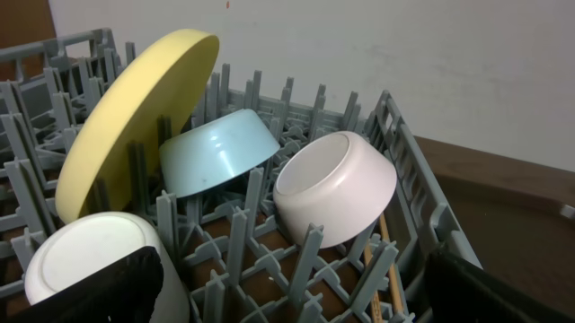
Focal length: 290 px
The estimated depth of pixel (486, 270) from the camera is 32.2 centimetres.
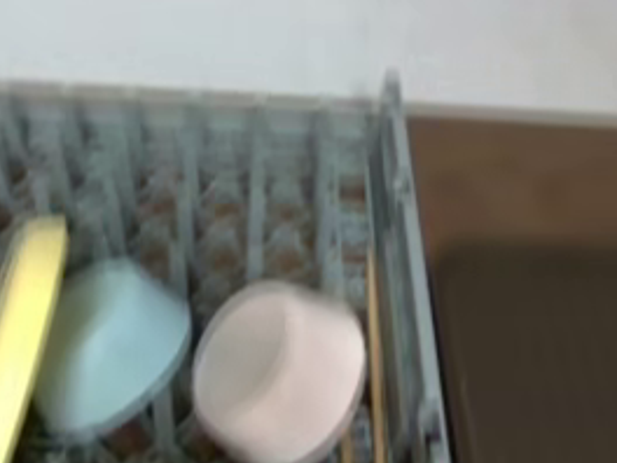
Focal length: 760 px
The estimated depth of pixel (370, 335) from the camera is 57.2 centimetres.
